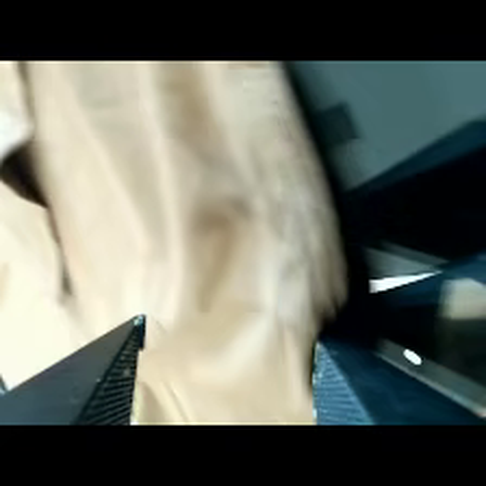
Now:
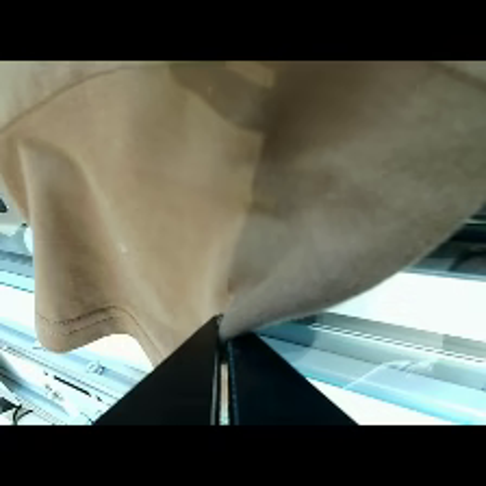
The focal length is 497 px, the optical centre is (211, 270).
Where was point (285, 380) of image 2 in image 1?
on the gripper
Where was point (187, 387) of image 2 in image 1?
on the gripper
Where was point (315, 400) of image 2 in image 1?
on the gripper
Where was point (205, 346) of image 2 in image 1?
on the gripper
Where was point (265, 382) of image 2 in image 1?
on the gripper
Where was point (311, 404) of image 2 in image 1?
on the gripper
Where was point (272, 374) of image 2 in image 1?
on the gripper
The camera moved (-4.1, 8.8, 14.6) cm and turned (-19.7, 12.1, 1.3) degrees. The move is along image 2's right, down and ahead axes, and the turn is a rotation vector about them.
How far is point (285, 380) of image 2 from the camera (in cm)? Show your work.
In image 1: it moves with the camera, so can't triangulate
Depth by eye ≈ 11.9 cm
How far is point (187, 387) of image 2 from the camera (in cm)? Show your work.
In image 1: it moves with the camera, so can't triangulate
Depth by eye ≈ 11.4 cm
